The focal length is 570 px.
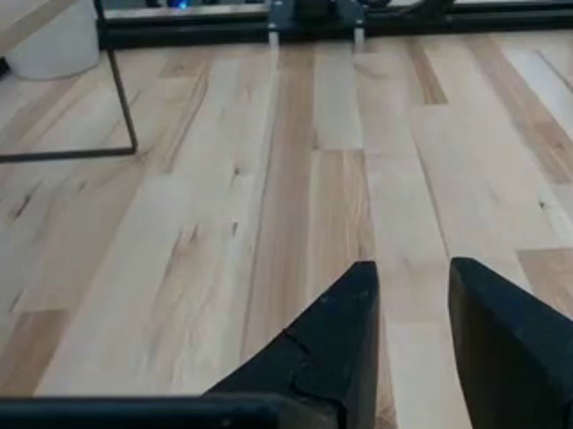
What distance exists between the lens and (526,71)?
1.945ft

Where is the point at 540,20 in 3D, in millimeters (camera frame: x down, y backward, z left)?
(-254, -699, -331)

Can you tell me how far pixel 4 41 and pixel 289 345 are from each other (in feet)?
1.015

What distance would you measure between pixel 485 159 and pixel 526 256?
0.123m

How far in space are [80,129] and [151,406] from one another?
1.818 feet

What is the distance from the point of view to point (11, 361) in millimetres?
325

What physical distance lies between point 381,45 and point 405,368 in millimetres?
499

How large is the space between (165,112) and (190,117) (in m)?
0.032

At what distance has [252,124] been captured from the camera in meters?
0.538

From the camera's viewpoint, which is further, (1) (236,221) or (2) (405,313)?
(1) (236,221)

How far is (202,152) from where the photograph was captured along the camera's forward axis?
49.9cm

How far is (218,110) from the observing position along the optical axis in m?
0.571

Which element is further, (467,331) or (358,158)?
(358,158)

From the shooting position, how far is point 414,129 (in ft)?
1.641

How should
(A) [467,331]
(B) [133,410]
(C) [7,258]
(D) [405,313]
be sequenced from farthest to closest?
(C) [7,258], (D) [405,313], (A) [467,331], (B) [133,410]

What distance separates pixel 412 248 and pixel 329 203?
0.255 feet

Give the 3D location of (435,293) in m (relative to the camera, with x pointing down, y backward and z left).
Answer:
(0.046, -0.329, -0.088)

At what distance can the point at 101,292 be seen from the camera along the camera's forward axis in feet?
1.191

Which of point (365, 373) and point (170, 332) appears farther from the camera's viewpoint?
point (170, 332)

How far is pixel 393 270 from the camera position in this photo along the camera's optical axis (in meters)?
0.349

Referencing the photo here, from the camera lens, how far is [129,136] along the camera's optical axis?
50.5 cm

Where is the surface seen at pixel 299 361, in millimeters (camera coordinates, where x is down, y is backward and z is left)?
(17, -67, -2)

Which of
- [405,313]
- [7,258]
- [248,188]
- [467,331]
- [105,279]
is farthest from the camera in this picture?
[248,188]
